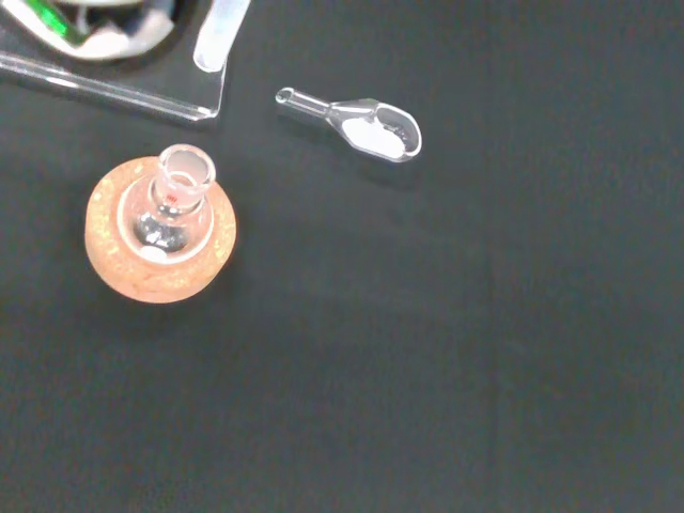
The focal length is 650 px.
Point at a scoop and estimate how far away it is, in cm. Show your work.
Position in the image: (369, 123)
Endpoints: (276, 95), (421, 143)
Size in pixels = √((421 - 276)² + (143 - 95)²) = 153 px
Real size ≈ 10.8 cm
Distance from the camera = focal length · real size / size in pixels = 650 · 10.8 / 153 = 45.9 cm
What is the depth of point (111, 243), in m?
0.343
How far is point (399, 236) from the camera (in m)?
0.453
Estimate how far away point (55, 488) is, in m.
0.326
